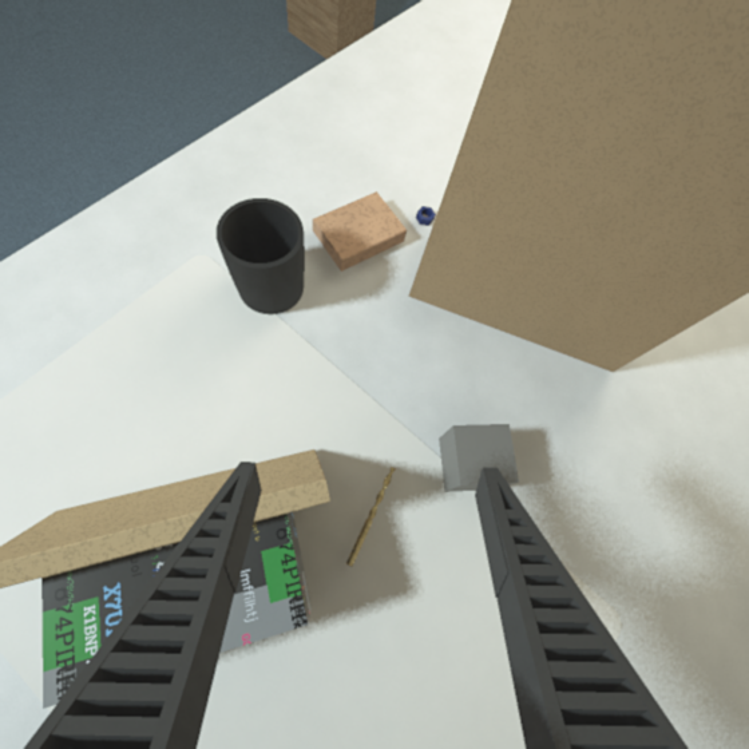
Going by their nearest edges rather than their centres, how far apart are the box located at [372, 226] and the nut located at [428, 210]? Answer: ~2.0 centimeters
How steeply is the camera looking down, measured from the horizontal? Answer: ~68 degrees
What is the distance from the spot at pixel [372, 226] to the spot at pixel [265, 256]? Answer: ~7.9 centimeters
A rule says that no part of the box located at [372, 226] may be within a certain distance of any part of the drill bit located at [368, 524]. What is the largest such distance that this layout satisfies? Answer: ~14.2 centimeters
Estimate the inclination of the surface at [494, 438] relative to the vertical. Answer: ~90 degrees
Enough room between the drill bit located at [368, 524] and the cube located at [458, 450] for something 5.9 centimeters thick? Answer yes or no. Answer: no
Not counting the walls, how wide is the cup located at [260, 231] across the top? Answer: ~4.3 centimeters
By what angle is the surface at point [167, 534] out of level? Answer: ~23 degrees
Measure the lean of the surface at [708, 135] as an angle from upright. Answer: ~0 degrees
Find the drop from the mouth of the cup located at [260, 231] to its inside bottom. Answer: ~5.4 centimeters
